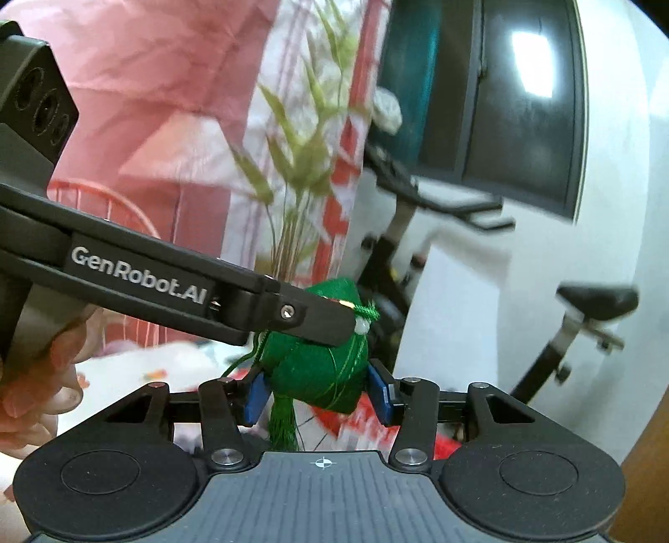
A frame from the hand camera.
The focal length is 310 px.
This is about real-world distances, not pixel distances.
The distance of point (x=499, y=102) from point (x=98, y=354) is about 1576 millimetres.
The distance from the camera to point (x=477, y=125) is 1060 millimetres.
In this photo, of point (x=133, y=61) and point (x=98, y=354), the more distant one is point (x=98, y=354).
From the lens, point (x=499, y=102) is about 978 millimetres away.
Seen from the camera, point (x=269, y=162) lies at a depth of 607 millimetres.
